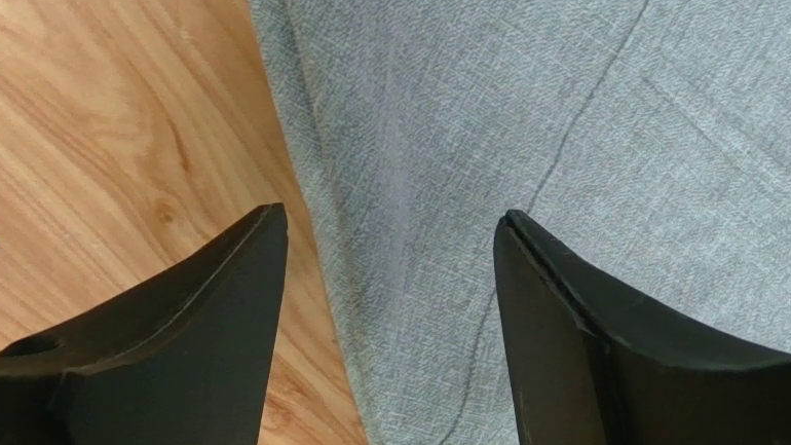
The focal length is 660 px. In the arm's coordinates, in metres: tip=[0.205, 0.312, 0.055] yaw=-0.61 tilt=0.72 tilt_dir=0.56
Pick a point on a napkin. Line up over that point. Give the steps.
Napkin: at (667, 12)
Where the gripper would land: (354, 189)
Error right in the image ≈ 0.100 m
Error up in the image ≈ 0.044 m
Image right, in the arm's axes = (cos(yaw), sin(yaw)) = (cos(-0.61), sin(-0.61)) = (0.820, -0.573)
Image up, in the arm's axes = (-sin(yaw), cos(yaw)) = (0.573, 0.820)
Move = error right × image right + error up × image up = 0.100 × (0.820, -0.573) + 0.044 × (0.573, 0.820) = (0.107, -0.021) m
Goal = tip + move = (0.205, 0.312) + (0.107, -0.021) = (0.312, 0.291) m
Distance to move = √(0.107² + (-0.021)²) = 0.109 m
Already lined up (within 0.02 m)? 0.109 ≥ 0.02, so no
